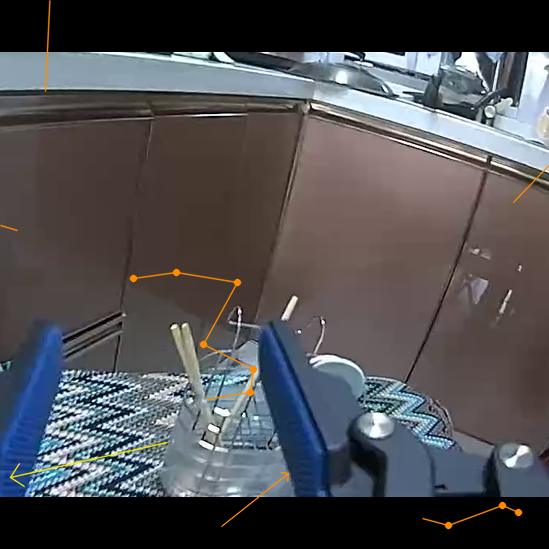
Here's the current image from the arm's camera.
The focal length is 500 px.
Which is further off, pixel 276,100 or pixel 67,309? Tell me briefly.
Pixel 276,100 is more distant.

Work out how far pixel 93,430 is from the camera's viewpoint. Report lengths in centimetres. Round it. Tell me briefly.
Roughly 45 cm from the viewpoint.

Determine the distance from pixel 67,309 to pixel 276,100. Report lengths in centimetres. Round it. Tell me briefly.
Looks like 61 cm.

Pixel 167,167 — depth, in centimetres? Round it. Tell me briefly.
The depth is 70 cm.

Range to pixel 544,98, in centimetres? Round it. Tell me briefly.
Depth: 133 cm.

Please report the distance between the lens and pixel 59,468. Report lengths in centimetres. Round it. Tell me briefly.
The camera is 39 cm from pixel 59,468.

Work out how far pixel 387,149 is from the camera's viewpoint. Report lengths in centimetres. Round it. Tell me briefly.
Maybe 109 cm.

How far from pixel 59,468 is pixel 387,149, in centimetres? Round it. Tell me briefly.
That's roughly 95 cm.

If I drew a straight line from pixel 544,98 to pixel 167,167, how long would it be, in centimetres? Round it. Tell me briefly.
~126 cm

